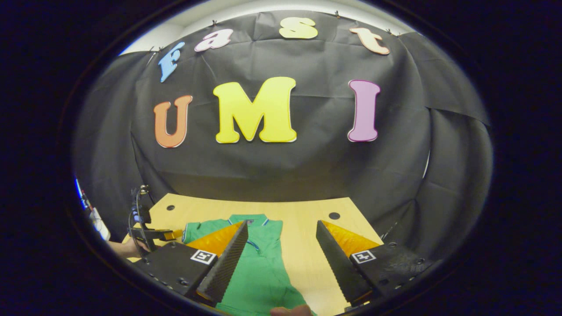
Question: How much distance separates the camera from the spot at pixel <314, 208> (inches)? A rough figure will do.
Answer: 25 inches

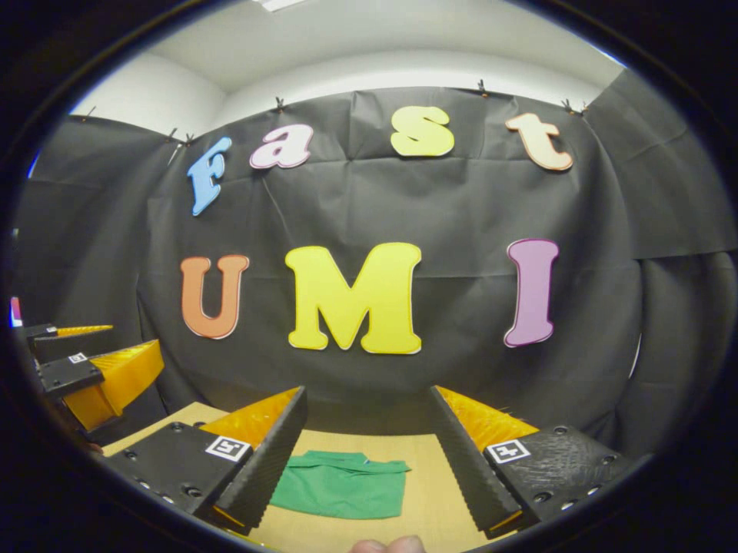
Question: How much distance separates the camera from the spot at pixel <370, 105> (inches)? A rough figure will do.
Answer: 26 inches

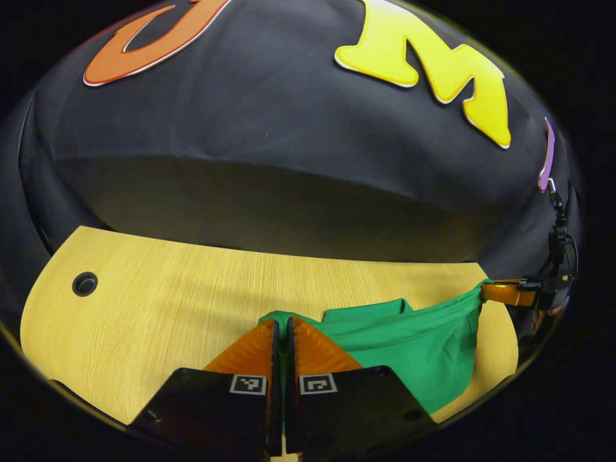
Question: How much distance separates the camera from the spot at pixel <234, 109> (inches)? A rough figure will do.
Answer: 7 inches

